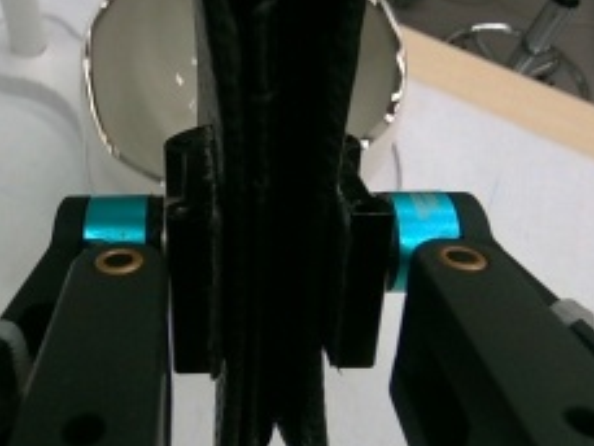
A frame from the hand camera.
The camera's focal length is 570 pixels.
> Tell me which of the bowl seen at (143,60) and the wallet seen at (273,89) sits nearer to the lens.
That would be the wallet.
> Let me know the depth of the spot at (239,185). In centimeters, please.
About 8.0 centimeters from the camera.
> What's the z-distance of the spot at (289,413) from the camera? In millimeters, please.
I'd estimate 101 millimeters.
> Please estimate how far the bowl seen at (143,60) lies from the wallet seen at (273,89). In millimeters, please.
Close to 193 millimeters.
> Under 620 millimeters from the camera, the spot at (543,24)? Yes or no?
No
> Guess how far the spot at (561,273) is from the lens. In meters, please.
0.313 meters or so.
